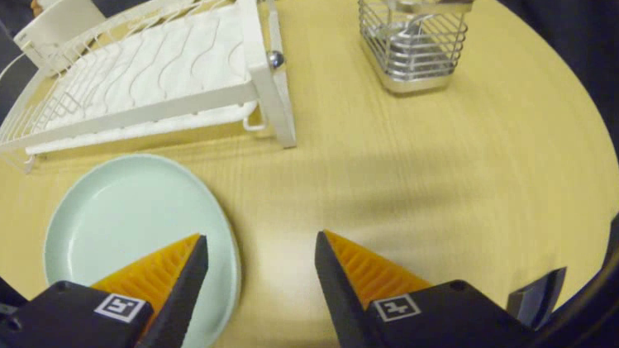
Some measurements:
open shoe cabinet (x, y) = open shoe cabinet not visible
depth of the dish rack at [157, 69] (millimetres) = 272
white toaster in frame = false
